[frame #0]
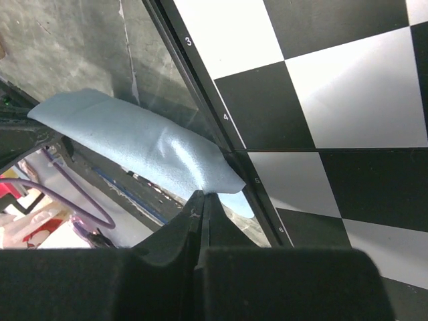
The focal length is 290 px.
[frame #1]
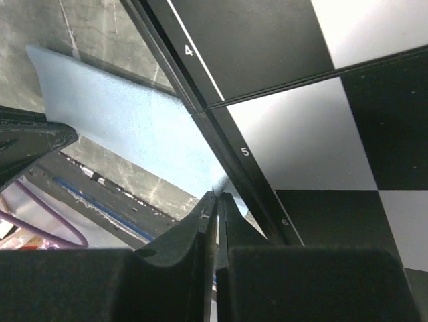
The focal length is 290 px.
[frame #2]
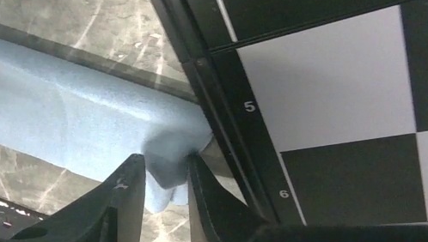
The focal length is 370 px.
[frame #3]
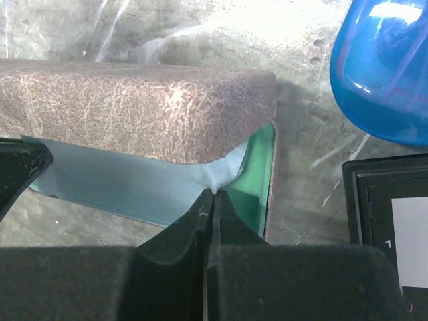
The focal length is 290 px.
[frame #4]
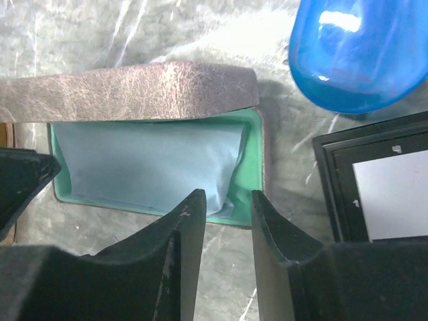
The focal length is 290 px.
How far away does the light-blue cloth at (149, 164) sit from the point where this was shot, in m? 0.184m
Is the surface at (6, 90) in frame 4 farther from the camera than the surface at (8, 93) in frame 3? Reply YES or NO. YES
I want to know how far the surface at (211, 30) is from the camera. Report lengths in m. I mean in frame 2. 0.093m
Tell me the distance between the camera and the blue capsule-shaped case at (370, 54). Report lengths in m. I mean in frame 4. 0.101m
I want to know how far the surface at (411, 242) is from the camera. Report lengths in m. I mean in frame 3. 0.103m
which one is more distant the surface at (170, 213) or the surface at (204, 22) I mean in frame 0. The surface at (170, 213)
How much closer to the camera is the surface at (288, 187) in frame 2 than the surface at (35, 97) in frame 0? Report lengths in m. 0.242m
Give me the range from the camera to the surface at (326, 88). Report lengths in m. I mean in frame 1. 0.068m
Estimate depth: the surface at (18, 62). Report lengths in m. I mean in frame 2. 0.130m
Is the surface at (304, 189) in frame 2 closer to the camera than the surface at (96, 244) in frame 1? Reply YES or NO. YES
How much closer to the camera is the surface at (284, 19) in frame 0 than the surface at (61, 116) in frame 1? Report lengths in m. 0.106m
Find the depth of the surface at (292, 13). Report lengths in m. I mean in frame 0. 0.084m
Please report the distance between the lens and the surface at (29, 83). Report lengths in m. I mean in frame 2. 0.135m
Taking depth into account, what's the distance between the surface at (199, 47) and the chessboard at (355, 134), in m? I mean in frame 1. 0.048m
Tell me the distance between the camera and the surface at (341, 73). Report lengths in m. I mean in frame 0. 0.086m
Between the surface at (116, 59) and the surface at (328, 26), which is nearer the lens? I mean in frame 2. The surface at (328, 26)
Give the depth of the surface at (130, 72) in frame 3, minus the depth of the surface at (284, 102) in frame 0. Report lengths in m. -0.029m
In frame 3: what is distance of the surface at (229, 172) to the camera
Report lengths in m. 0.143m
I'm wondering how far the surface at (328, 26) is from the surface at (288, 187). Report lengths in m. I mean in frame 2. 0.054m
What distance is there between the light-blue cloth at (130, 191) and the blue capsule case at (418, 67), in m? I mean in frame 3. 0.151m
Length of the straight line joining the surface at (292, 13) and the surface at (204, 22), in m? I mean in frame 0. 0.035m
